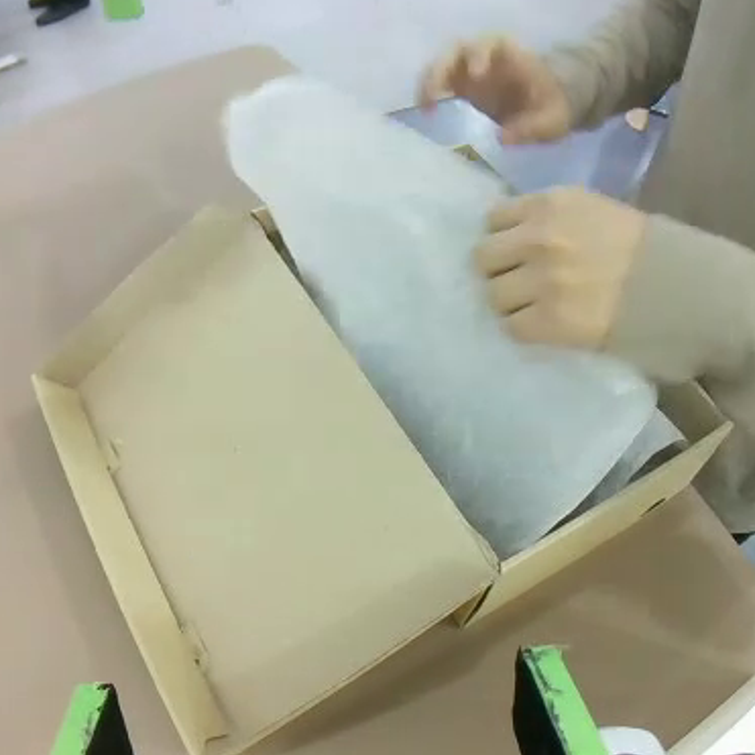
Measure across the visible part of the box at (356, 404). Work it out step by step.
Actual size ~ 33.3 cm
Endpoints: (253, 216), (475, 621)
Apparent size = sqrt((475 - 253)**2 + (621 - 216)**2) = 462 px
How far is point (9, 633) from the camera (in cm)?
49.6
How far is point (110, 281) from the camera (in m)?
0.672
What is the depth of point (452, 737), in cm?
46.4
